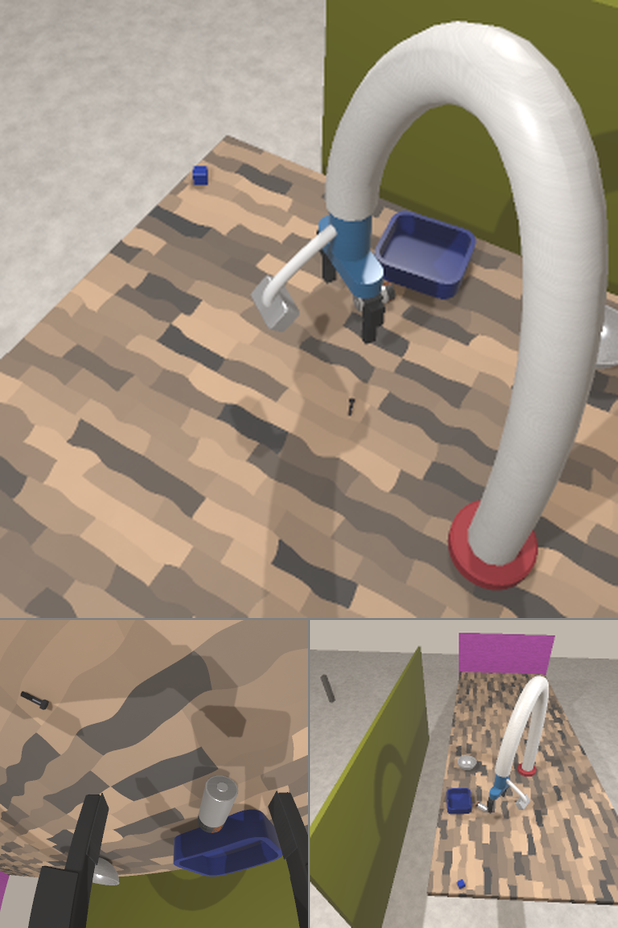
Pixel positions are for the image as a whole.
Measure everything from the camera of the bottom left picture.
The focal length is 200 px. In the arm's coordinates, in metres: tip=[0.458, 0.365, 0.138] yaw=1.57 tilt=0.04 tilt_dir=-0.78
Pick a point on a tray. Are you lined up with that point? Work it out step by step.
Tray: pixel (227, 837)
Spot straight below the gripper: (189, 748)
Gap right in the image ≈ 0.043 m
Gap up in the image ≈ -0.092 m
Image right, in the arm's axes = (cos(yaw), sin(yaw)) = (cos(1.57), sin(1.57)) = (0.001, 1.000)
Image up, in the arm's axes = (-sin(yaw), cos(yaw)) = (-1.000, 0.001)
Move = gap right * image right + gap up * image up = 0.043 * (0.001, 1.000) + (-0.092) * (-1.000, 0.001) = (0.092, 0.043) m
Goal = tip + move = (0.458, 0.365) + (0.092, 0.043) = (0.550, 0.408) m
Distance to move = sqrt(0.092^2 + 0.043^2) = 0.102 m
Lined up (within 0.02 m)? 0.102 >= 0.02, so no
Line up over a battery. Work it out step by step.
Battery: pixel (216, 802)
Spot straight below the gripper: (189, 748)
Gap right in the image ≈ 0.021 m
Gap up in the image ≈ -0.030 m
Image right, in the arm's axes = (cos(yaw), sin(yaw)) = (cos(1.57), sin(1.57)) = (0.001, 1.000)
Image up, in the arm's axes = (-sin(yaw), cos(yaw)) = (-1.000, 0.001)
Move = gap right * image right + gap up * image up = 0.021 * (0.001, 1.000) + (-0.030) * (-1.000, 0.001) = (0.030, 0.021) m
Goal = tip + move = (0.458, 0.365) + (0.030, 0.021) = (0.488, 0.386) m
Distance to move = sqrt(0.030^2 + 0.021^2) = 0.037 m
Lined up before moving (within 0.02 m)? 0.037 >= 0.02, so no
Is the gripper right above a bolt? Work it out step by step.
Bolt: pixel (35, 699)
Spot straight below the gripper: (189, 748)
Gap right in the image ≈ -0.101 m
Gap up in the image ≈ 0.046 m
Image right, in the arm's axes = (cos(yaw), sin(yaw)) = (cos(1.57), sin(1.57)) = (0.001, 1.000)
Image up, in the arm's axes = (-sin(yaw), cos(yaw)) = (-1.000, 0.001)
Move = gap right * image right + gap up * image up = -0.101 * (0.001, 1.000) + 0.046 * (-1.000, 0.001) = (-0.046, -0.101) m
Goal = tip + move = (0.458, 0.365) + (-0.046, -0.101) = (0.412, 0.264) m
Distance to move = sqrt((-0.046)^2 + (-0.101)^2) = 0.111 m
Lined up (within 0.02 m)? 0.111 >= 0.02, so no
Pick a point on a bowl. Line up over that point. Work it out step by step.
Bowl: pixel (105, 871)
Spot straight below the gripper: (189, 748)
Gap right in the image ≈ -0.120 m
Gap up in the image ≈ -0.230 m
Image right, in the arm's axes = (cos(yaw), sin(yaw)) = (cos(1.57), sin(1.57)) = (0.001, 1.000)
Image up, in the arm's axes = (-sin(yaw), cos(yaw)) = (-1.000, 0.001)
Move = gap right * image right + gap up * image up = -0.120 * (0.001, 1.000) + (-0.230) * (-1.000, 0.001) = (0.230, -0.120) m
Goal = tip + move = (0.458, 0.365) + (0.230, -0.120) = (0.688, 0.245) m
Distance to move = sqrt(0.230^2 + (-0.120)^2) = 0.259 m
Lined up before moving (within 0.02 m)? 0.259 >= 0.02, so no
